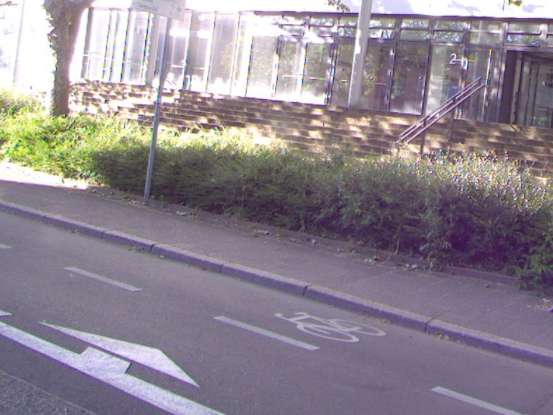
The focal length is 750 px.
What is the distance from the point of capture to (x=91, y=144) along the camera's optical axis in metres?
13.1

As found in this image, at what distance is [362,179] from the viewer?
9.75 metres

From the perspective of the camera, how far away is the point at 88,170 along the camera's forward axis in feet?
42.2

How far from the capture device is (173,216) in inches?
437

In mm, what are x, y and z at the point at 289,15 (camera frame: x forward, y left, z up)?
(26645, -480, 6656)

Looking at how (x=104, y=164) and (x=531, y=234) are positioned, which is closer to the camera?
(x=531, y=234)

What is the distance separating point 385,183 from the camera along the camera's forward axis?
990 centimetres

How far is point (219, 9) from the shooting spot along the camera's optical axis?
2852 cm

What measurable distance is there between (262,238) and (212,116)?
39.1ft

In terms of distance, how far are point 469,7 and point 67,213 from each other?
611 inches

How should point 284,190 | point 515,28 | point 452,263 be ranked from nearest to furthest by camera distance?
point 452,263, point 284,190, point 515,28

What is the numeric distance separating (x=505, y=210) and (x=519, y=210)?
19cm

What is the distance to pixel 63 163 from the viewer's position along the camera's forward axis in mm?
13283

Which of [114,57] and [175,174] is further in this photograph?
[114,57]

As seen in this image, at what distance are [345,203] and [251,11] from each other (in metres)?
19.4

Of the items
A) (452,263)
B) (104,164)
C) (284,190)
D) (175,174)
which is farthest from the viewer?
(104,164)

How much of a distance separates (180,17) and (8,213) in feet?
11.9

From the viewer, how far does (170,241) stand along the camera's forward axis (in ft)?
30.6

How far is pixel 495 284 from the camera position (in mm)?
8244

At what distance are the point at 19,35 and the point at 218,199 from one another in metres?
21.6

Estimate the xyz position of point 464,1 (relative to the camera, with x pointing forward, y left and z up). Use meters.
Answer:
(22.14, -5.81, 6.10)

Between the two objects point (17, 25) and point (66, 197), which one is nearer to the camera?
point (66, 197)

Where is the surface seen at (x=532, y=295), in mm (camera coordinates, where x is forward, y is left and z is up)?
(7910, -2774, -922)
